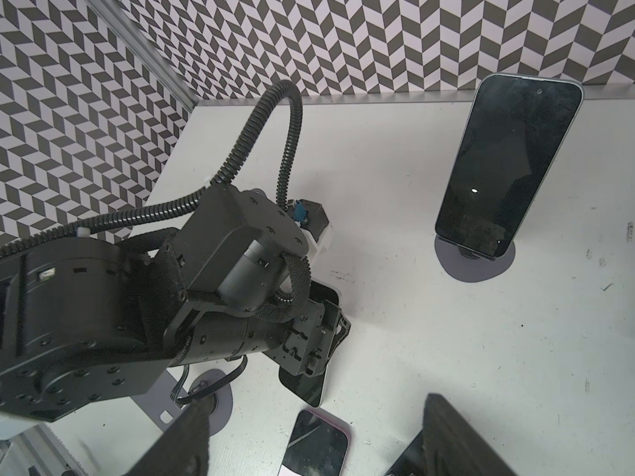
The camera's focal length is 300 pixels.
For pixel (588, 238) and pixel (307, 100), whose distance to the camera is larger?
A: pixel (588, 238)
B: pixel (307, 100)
B: pixel (307, 100)
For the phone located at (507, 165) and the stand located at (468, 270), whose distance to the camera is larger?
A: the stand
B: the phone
A: the stand
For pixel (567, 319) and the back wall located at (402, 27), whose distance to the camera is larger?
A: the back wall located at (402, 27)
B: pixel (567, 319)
A: the back wall located at (402, 27)
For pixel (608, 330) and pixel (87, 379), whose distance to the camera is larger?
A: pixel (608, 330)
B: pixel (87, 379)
A: pixel (608, 330)
